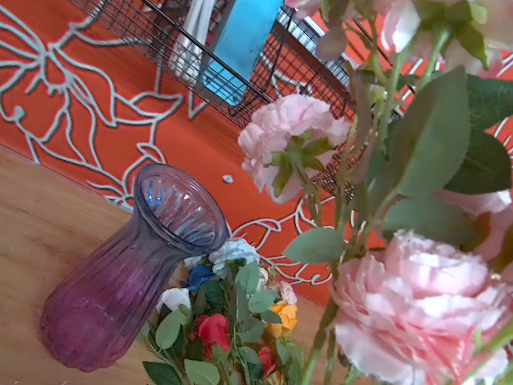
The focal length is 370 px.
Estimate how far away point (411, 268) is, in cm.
14.5
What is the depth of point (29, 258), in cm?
45.8
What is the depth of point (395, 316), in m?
0.14
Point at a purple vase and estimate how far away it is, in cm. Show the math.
Pixel: (101, 303)
Edges: (50, 353), (201, 185)
Size in pixels = sqrt((201 - 50)**2 + (353 - 185)**2) = 226 px
Actual size ~ 23.1 cm
Depth = focal length * actual size / size in pixels = 370 * 23.1 / 226 = 37.8 cm
